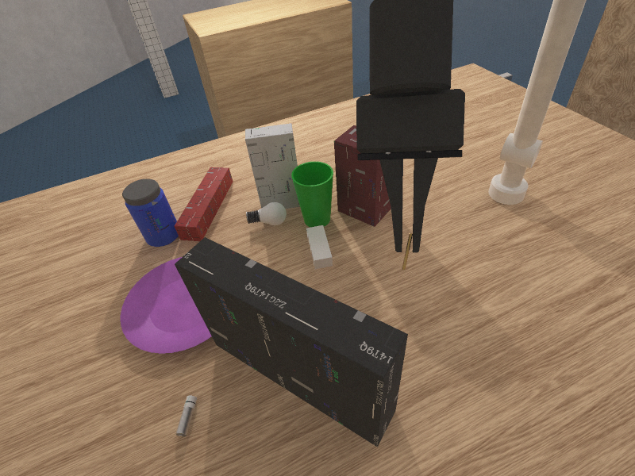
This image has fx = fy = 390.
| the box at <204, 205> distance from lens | 0.799 m |
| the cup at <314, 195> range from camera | 0.711 m |
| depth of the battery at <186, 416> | 0.525 m |
